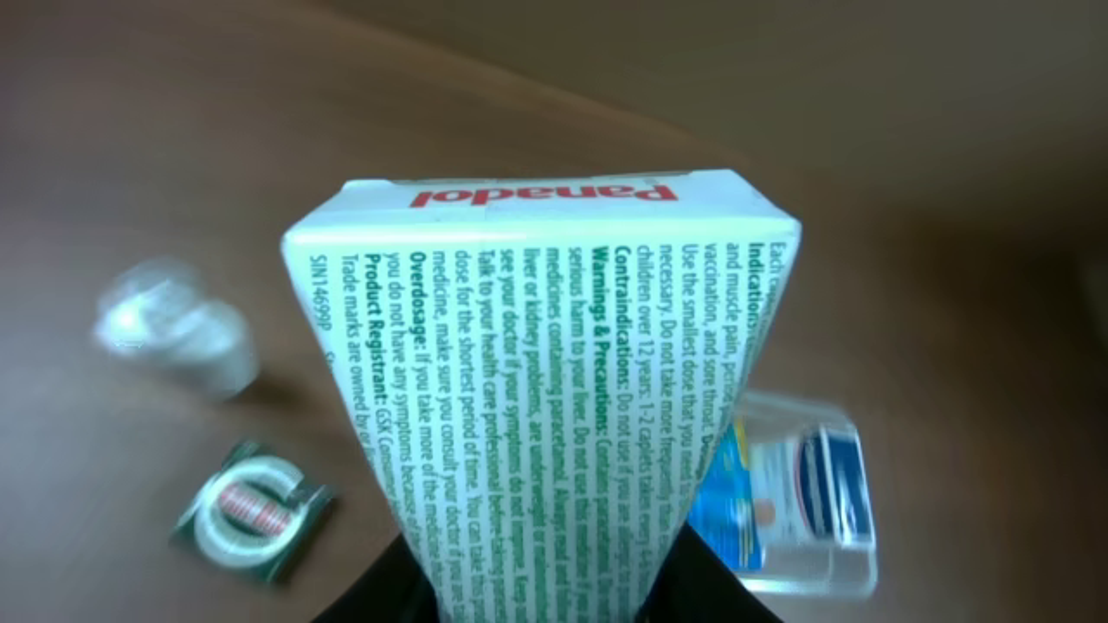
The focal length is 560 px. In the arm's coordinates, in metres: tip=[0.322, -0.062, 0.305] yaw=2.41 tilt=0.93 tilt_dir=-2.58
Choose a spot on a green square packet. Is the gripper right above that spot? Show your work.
Green square packet: at (248, 521)
Spot straight below the gripper: (549, 511)
Offset right in the image ≈ -0.079 m
Offset up in the image ≈ 0.012 m
Image right, in the arm's axes = (cos(yaw), sin(yaw)) = (cos(2.41), sin(2.41)) = (-0.744, 0.668)
Image up, in the arm's axes = (-sin(yaw), cos(yaw)) = (-0.668, -0.744)
Move = offset right * image right + offset up * image up = -0.079 * (-0.744, 0.668) + 0.012 * (-0.668, -0.744) = (0.051, -0.062) m
Target = tip + move = (0.322, -0.062) + (0.051, -0.062) = (0.373, -0.124) m
Length of the move = sqrt(0.051^2 + (-0.062)^2) = 0.080 m
Lined up (within 0.02 m)? 0.080 >= 0.02, so no
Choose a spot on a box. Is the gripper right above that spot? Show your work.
Box: at (541, 310)
Spot straight below the gripper: (549, 511)
Offset right in the image ≈ -0.018 m
Offset up in the image ≈ 0.015 m
Image right, in the arm's axes = (cos(yaw), sin(yaw)) = (cos(2.41), sin(2.41)) = (-0.744, 0.668)
Image up, in the arm's axes = (-sin(yaw), cos(yaw)) = (-0.668, -0.744)
Move = offset right * image right + offset up * image up = -0.018 * (-0.744, 0.668) + 0.015 * (-0.668, -0.744) = (0.003, -0.023) m
Target = tip + move = (0.322, -0.062) + (0.003, -0.023) = (0.325, -0.085) m
Length of the move = sqrt(0.003^2 + (-0.023)^2) = 0.023 m
Lined up (within 0.02 m)? 0.023 >= 0.02, so no
